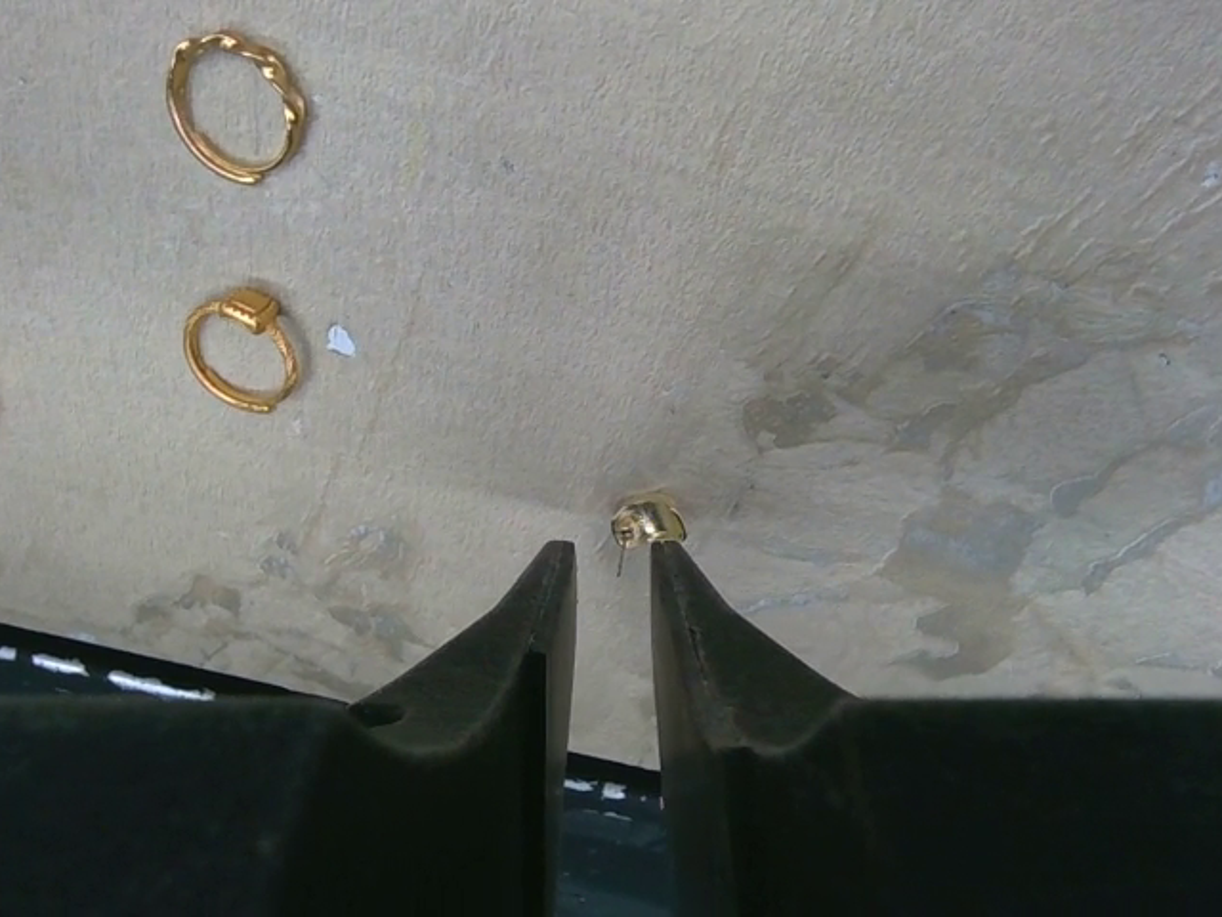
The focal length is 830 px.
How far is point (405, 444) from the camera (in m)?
0.158
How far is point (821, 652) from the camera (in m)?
0.178
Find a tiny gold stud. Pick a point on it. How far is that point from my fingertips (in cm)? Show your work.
Where the fingertips would meet: pixel (611, 557), depth: about 15.0 cm
Tiny gold stud: pixel (648, 518), depth: about 16.0 cm
Forward = object depth - fingertip depth = 16.0 - 15.0 = 1.0 cm
Right of the fingertips: about 0.7 cm
Down from the fingertips: about -0.6 cm
Straight-line distance = sqrt(forward^2 + right^2 + down^2) = sqrt(1.0^2 + 0.7^2 + (-0.6)^2) = 1.4 cm
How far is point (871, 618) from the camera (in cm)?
17.1
